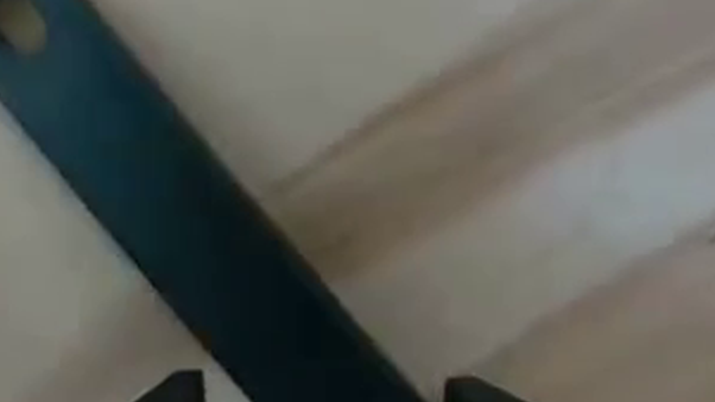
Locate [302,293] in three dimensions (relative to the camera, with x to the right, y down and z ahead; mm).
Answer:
(-9, 15, 123)

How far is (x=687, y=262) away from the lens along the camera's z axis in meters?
0.130

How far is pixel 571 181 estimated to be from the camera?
0.131 metres

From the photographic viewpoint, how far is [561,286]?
0.132 meters

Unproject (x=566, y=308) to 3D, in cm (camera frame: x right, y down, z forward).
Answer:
(3.4, 1.8, 13.2)

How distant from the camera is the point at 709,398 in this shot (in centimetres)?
13.1

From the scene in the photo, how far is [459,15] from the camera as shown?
0.131m

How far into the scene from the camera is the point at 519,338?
0.133 meters

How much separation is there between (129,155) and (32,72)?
0.90 inches

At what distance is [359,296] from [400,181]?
0.068ft

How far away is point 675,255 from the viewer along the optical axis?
0.427 ft

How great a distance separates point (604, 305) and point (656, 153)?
2.6 centimetres

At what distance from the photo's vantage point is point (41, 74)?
0.419ft

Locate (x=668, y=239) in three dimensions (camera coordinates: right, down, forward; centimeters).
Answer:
(4.9, 0.6, 13.0)

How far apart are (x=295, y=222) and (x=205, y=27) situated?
3.7cm

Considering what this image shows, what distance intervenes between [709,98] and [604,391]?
0.049m

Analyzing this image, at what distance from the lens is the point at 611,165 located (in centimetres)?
13.0
